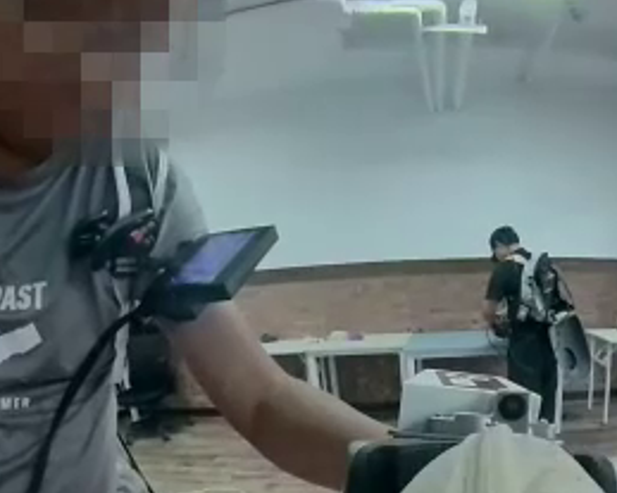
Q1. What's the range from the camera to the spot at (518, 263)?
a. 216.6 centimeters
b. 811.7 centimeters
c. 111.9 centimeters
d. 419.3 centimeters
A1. a

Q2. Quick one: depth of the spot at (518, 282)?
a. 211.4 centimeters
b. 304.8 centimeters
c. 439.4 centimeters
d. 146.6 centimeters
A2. a

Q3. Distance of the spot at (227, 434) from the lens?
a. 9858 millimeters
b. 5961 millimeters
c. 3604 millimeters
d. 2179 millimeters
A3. c

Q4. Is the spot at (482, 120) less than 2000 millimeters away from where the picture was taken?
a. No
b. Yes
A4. a

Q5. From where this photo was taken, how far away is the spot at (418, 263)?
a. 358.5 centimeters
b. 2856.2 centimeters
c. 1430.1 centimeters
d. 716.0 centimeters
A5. a

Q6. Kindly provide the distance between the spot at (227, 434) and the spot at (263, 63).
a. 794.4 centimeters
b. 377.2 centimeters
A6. b

